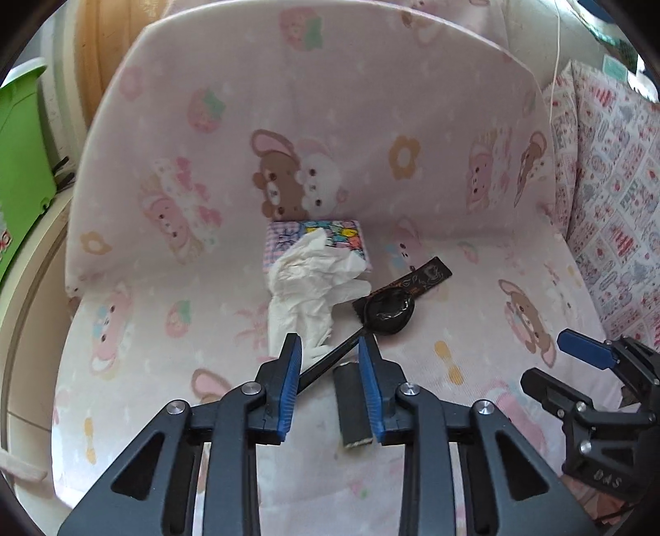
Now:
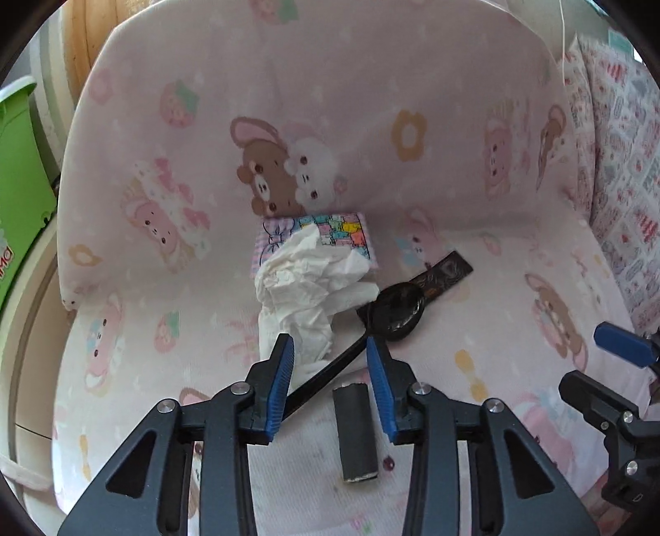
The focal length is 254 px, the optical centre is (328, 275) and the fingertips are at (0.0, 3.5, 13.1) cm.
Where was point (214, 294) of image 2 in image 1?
[224, 285]
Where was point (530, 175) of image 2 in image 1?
[508, 193]
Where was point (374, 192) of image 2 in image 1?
[370, 204]
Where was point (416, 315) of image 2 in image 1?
[405, 312]
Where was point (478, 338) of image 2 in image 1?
[455, 332]
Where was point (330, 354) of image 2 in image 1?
[330, 339]
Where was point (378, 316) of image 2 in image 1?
[372, 311]
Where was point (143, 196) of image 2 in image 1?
[160, 191]
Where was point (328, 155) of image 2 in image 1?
[334, 170]
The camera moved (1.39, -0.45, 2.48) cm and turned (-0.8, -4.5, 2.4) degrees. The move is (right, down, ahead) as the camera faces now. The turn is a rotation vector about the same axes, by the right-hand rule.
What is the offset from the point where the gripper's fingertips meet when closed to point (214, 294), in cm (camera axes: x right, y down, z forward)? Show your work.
Same point in image 1: (224, 285)
Lens distortion: small
Without the rotation = (224, 285) rotated by (0.8, 4.5, -2.4) degrees = (247, 285)
Parallax in x = 247 - 214 = 33 px
Pixels from centre = 247 - 328 = -81 px
Depth = (focal length * move right - pixels from centre * move ahead) / parallax = (254 * 1.39 - (-81) * 2.48) / 33 = (353.06 - (-200.88)) / 33 = 553.94 / 33 = 16.8 cm
Right of the camera ≈ -8.1 cm
Down from the camera ≈ 1.3 cm
From the fingertips = (right, down, depth) - fingertips = (-8.1, 1.3, 16.8) - (0.0, 3.5, 13.1) = (-8.1, -2.2, 3.7) cm
Is that point where the fingertips would close? no
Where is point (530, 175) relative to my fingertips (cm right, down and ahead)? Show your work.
Same point in image 1: (508, 193)
Lens distortion: too large to triangulate
Estimated depth ≈ 16.3 cm
Right of the camera ≈ 18.4 cm
Down from the camera ≈ -9.1 cm
From the fingertips = (right, down, depth) - fingertips = (18.4, -9.1, 16.3) - (0.0, 3.5, 13.1) = (18.4, -12.6, 3.2) cm
Is that point where the fingertips would close? no
